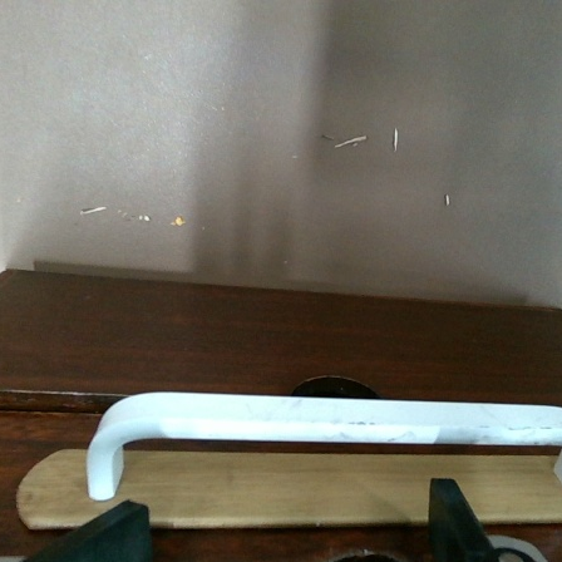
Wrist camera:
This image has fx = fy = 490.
1. does the gripper need to shift left to line up with the white handle
Yes
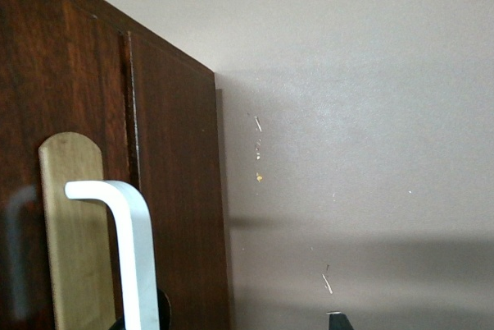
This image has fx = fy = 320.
2. does the gripper need to shift left to line up with the handle
Yes
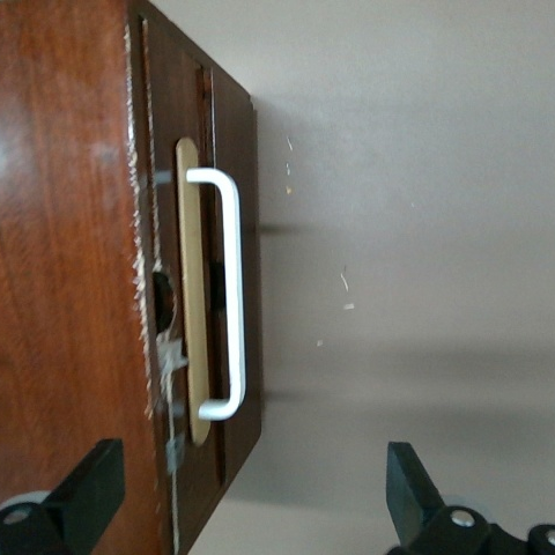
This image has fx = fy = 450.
3. does the gripper need to shift left to line up with the handle
Yes
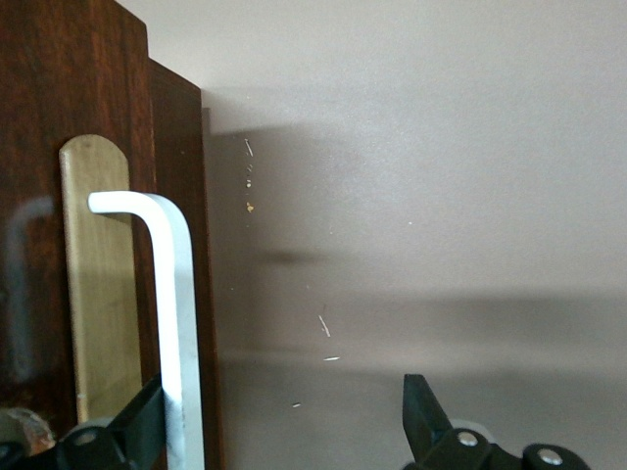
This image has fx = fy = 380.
4. does the gripper need to shift left to line up with the handle
Yes
